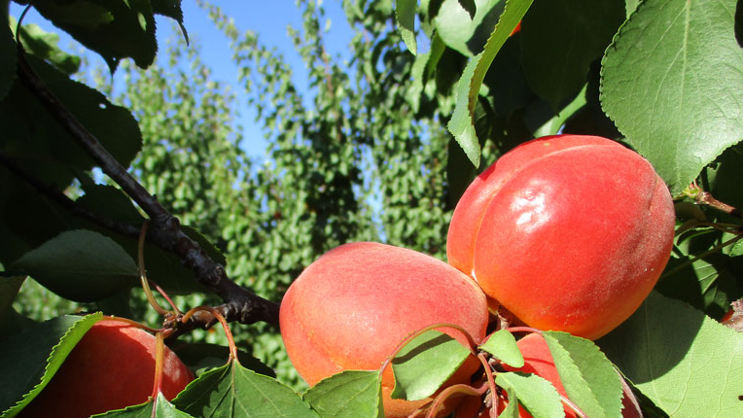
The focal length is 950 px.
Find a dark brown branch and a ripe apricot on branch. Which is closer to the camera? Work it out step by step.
Dark brown branch: pixel (156, 213), depth ≈ 29.3 cm
Ripe apricot on branch: pixel (565, 232), depth ≈ 21.5 cm
Comparison: 21.5 < 29.3
Answer: ripe apricot on branch
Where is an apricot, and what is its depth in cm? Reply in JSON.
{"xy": [85, 391], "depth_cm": 22.6}
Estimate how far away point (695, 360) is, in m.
0.233
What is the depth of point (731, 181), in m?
0.297
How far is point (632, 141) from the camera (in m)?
0.228
